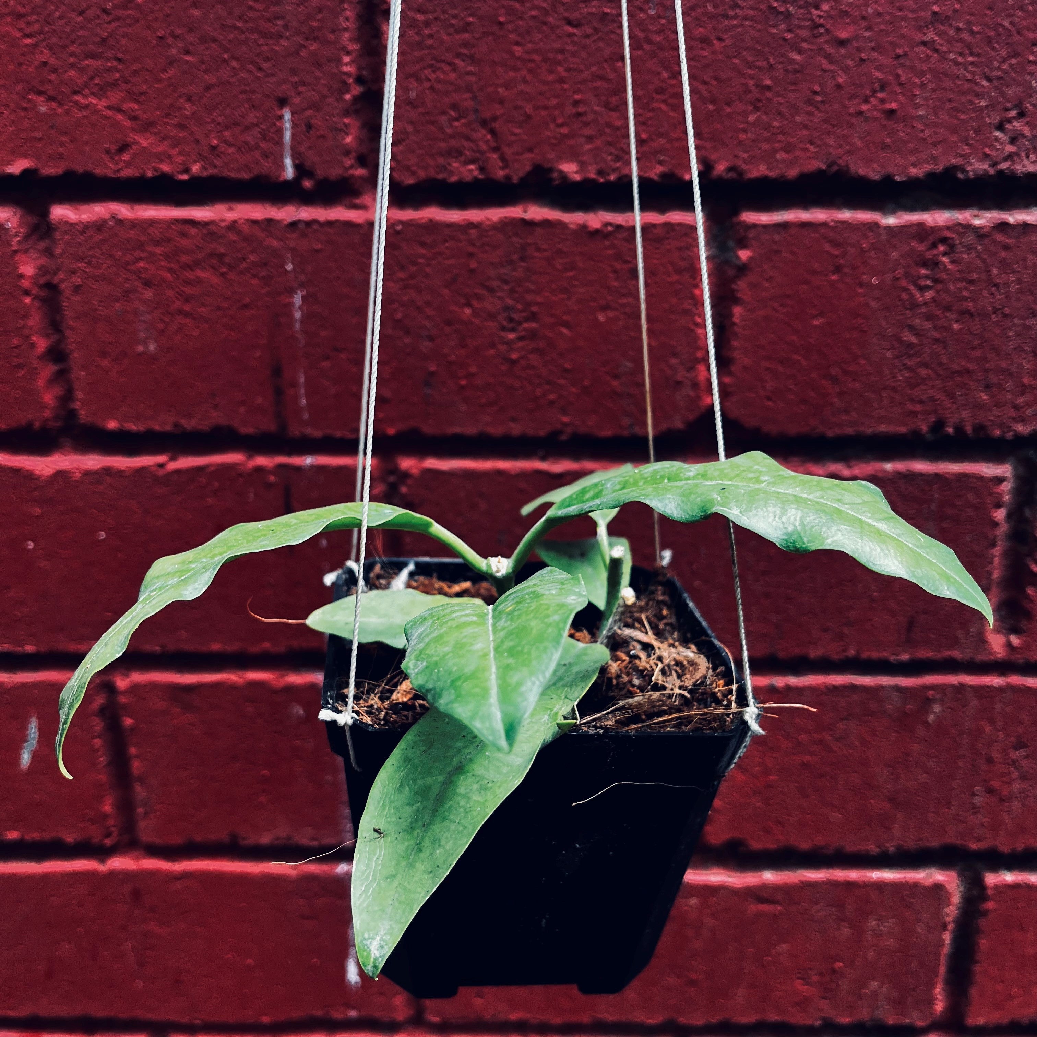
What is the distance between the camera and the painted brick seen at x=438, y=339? Estimated at 15.2in.
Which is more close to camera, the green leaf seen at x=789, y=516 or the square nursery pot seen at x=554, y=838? the green leaf
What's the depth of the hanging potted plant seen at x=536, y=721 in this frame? Depth: 9.4in.
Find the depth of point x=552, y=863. Point x=552, y=863 sits about 10.5in away.
